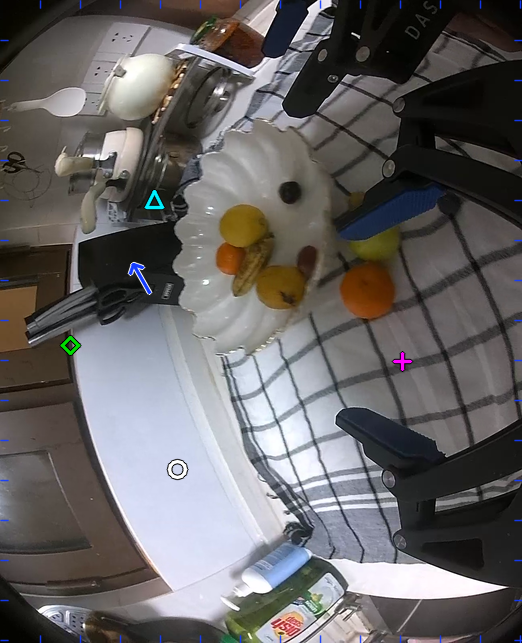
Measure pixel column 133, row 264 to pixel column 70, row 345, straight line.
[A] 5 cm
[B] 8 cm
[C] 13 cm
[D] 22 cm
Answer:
D
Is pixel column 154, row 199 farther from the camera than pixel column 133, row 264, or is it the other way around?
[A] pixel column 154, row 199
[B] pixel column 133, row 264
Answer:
A
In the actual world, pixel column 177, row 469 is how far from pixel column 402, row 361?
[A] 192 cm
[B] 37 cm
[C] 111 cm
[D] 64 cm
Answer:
B
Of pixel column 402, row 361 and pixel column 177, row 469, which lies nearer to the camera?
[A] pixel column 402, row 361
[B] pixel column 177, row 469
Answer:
A
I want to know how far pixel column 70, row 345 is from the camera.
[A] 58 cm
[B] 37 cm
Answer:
B
